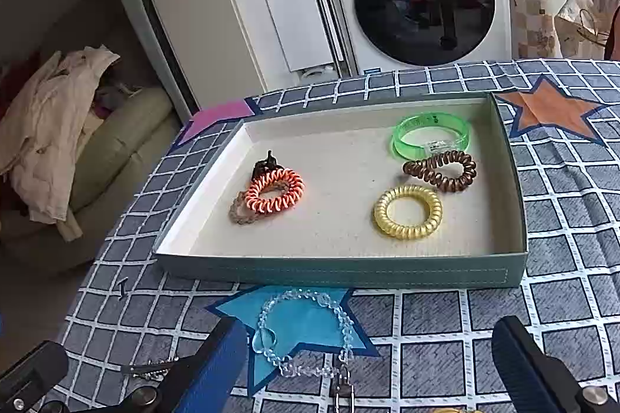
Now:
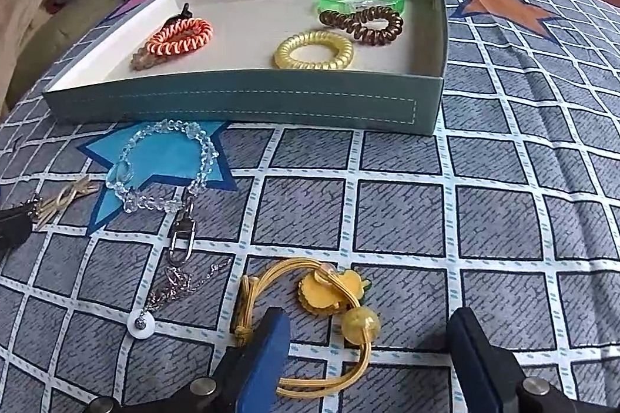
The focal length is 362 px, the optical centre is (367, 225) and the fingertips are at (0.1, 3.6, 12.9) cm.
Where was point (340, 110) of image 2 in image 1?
[448, 279]
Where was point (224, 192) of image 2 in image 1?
[369, 358]
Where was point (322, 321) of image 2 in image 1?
out of view
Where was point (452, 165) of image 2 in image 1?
[537, 313]
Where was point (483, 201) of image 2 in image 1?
[562, 341]
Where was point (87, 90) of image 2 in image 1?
[206, 260]
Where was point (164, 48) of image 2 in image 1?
[265, 206]
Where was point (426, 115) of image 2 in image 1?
[515, 277]
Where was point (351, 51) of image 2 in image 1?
[440, 207]
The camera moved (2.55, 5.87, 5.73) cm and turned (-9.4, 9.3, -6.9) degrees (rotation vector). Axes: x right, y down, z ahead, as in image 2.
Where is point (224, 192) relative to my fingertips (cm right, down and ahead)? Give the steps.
In image 1: (369, 358)
Lens distortion: too large to triangulate
Depth by eye ≈ 15.9 cm
Right of the camera ≈ -6.7 cm
Down from the camera ≈ -1.5 cm
Offset = (right, down, depth) - fingertips = (-6.7, -1.5, 15.9) - (0.1, 3.6, 12.9) = (-6.8, -5.1, 3.0) cm
Is that point where the fingertips would close? no
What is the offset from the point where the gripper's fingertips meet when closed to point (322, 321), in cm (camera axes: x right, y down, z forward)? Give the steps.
In image 1: out of view, so can't triangulate
Depth by eye ≈ 12.7 cm
Right of the camera = (x - centre x) * depth / focal length = (322 - 367) * 12.7 / 362 = -1.6 cm
Down from the camera = (y - centre y) * depth / focal length = (321 - 225) * 12.7 / 362 = 3.4 cm
Offset = (right, down, depth) - fingertips = (-1.6, 3.4, 12.7) - (0.1, 3.6, 12.9) = (-1.7, -0.2, -0.2) cm
Is that point where the fingertips would close? yes
